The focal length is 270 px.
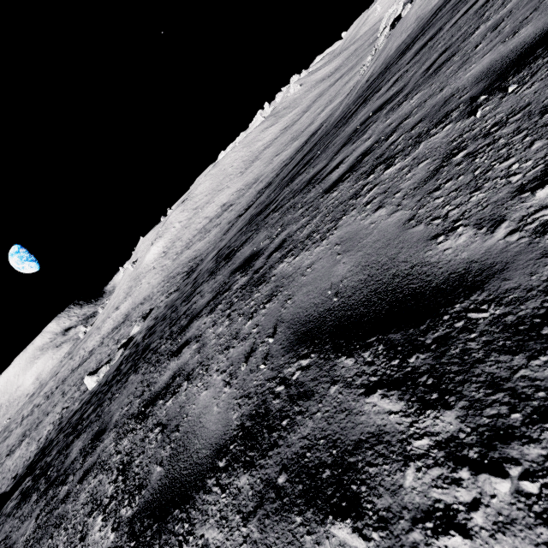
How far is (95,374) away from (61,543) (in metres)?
26.4

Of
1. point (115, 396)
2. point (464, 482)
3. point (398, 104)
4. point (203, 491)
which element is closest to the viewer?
point (464, 482)

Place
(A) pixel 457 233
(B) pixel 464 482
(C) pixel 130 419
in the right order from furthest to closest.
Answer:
(C) pixel 130 419 → (A) pixel 457 233 → (B) pixel 464 482

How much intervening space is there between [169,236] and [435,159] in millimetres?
74450

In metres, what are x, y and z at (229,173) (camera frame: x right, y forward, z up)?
(-10.95, 68.06, 24.99)

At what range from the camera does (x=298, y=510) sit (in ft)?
3.32

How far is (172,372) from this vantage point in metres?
3.90

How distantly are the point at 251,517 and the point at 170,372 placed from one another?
3220 mm

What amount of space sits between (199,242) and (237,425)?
46274 mm

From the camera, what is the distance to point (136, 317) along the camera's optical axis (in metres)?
39.4

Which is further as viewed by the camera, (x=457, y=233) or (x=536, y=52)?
(x=536, y=52)

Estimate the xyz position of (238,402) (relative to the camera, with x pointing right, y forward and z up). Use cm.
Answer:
(-24, 188, -89)

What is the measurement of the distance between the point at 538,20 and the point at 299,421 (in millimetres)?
3763

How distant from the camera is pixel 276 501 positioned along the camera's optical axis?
111 cm

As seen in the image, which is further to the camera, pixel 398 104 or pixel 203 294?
pixel 203 294

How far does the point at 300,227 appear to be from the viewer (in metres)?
3.89

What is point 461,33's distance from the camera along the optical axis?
14.2 ft

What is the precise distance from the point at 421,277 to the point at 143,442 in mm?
3097

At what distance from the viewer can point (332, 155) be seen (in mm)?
6141

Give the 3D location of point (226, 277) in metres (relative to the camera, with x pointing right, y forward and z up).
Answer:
(-1.04, 5.97, -0.08)

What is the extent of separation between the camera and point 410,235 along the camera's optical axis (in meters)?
1.66

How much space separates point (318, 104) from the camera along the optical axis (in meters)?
49.6

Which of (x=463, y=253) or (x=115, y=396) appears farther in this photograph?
(x=115, y=396)
